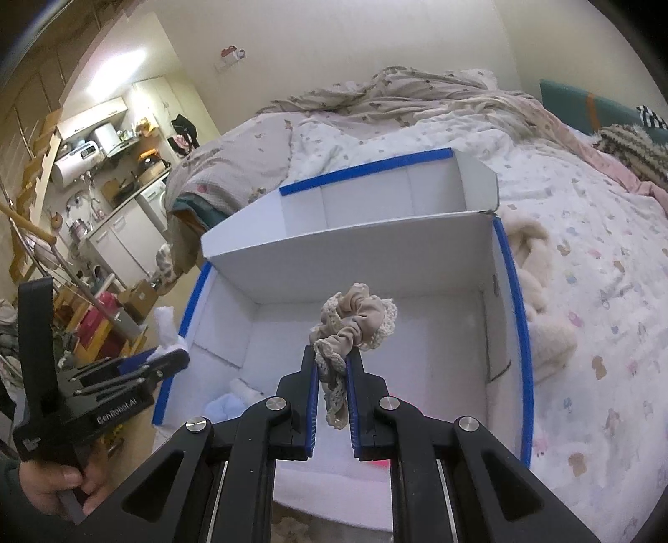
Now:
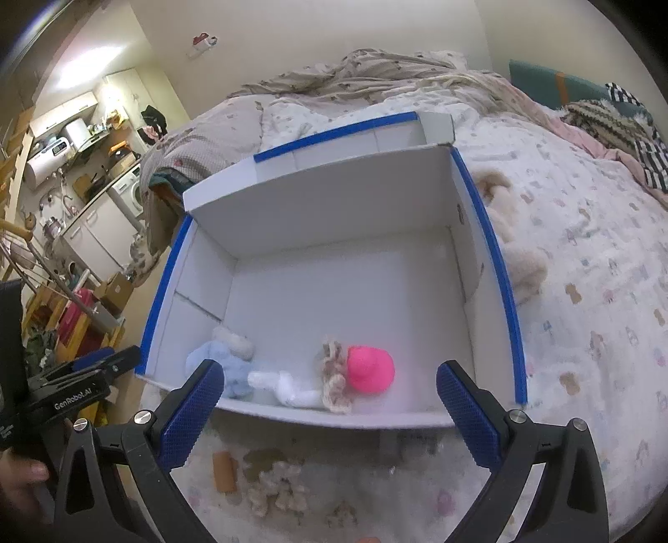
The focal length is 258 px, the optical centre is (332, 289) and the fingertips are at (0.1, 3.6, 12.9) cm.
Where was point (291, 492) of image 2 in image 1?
[296, 542]
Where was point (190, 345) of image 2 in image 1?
[207, 394]
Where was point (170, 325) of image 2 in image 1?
[188, 375]
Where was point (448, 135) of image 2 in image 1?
[491, 197]
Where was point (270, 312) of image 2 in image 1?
[289, 369]
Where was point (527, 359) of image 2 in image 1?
[541, 437]
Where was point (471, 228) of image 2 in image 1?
[504, 306]
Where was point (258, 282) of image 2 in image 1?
[278, 334]
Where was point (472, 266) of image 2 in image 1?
[501, 348]
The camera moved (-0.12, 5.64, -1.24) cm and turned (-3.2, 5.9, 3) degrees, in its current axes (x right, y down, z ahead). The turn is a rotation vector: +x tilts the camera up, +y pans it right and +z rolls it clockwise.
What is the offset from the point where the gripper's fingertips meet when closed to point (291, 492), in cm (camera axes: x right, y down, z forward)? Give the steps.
Same point in image 1: (296, 542)
Lens distortion: too large to triangulate
Depth by eye ~ 18.0 cm
Right of the camera ~ -3.7 cm
Down from the camera ~ 18.7 cm
From the fingertips = (right, down, depth) - fingertips = (-3.7, 18.7, 18.0) - (0.1, 3.6, 12.9) = (-3.8, 15.1, 5.1) cm
Would closing now pinch that exact spot? no
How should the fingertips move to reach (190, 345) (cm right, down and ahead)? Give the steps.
Same point in image 1: (207, 394)
Lens distortion: too large to triangulate
Depth by eye ~ 28.1 cm
Right of the camera ~ -17.7 cm
Down from the camera ~ 6.9 cm
From the fingertips = (right, down, depth) - fingertips = (-17.7, 6.9, 28.1) - (0.1, 3.6, 12.9) = (-17.8, 3.3, 15.2) cm
Would closing now pinch that exact spot? no
